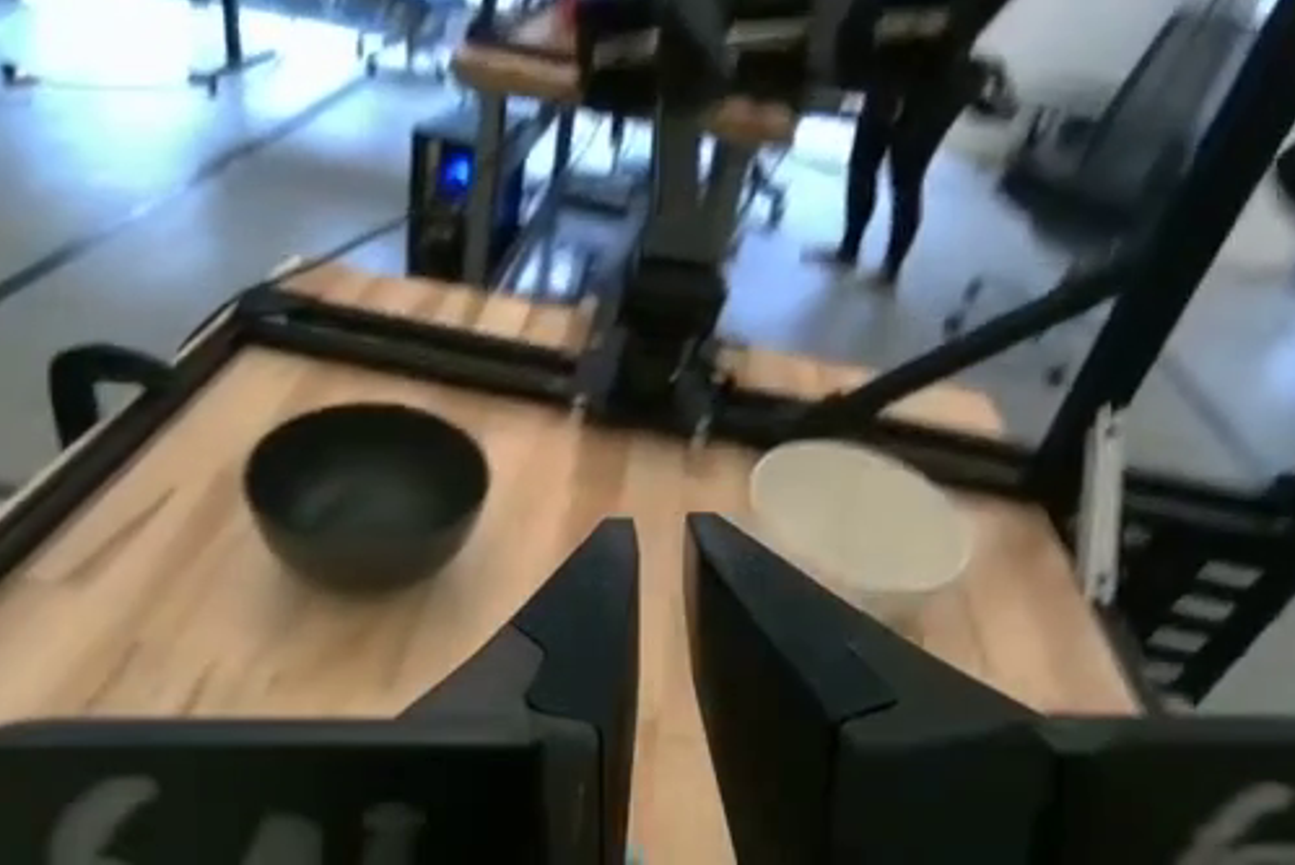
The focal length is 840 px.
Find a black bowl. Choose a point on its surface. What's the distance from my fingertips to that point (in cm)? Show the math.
Where the fingertips would meet: pixel (657, 553), depth ≈ 11.0 cm
Black bowl: pixel (367, 476), depth ≈ 58.1 cm
Forward = object depth - fingertip depth = 58.1 - 11.0 = 47.1 cm
Right of the fingertips ≈ -15.7 cm
Down from the fingertips ≈ 2.9 cm
Distance = √(forward² + right² + down²) = √(47.1² + (-15.7)² + 2.9²) = 49.7 cm
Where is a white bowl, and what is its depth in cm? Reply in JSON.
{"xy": [857, 518], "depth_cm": 62.0}
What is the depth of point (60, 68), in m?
4.145
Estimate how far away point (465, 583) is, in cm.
56.3
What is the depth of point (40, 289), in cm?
246.4
